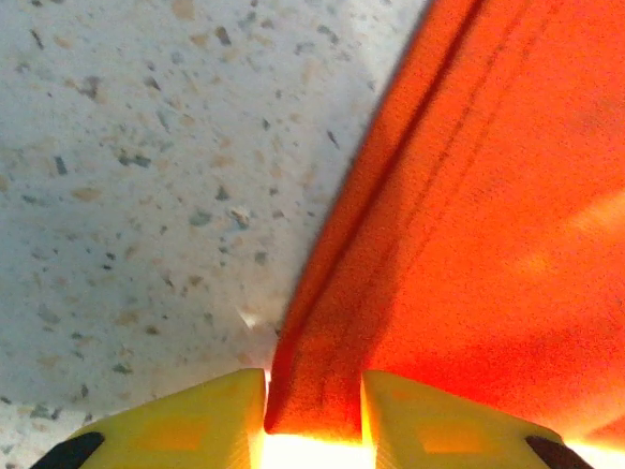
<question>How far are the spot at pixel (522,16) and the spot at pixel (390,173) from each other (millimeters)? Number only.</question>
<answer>40</answer>
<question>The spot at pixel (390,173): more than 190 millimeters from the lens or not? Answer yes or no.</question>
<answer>no</answer>
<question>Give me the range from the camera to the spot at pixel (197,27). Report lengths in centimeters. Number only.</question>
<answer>6.8</answer>
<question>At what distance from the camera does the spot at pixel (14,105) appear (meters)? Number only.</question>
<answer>0.064</answer>
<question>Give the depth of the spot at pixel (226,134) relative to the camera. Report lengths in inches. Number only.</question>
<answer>3.0</answer>
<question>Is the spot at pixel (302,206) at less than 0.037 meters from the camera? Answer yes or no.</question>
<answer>no</answer>
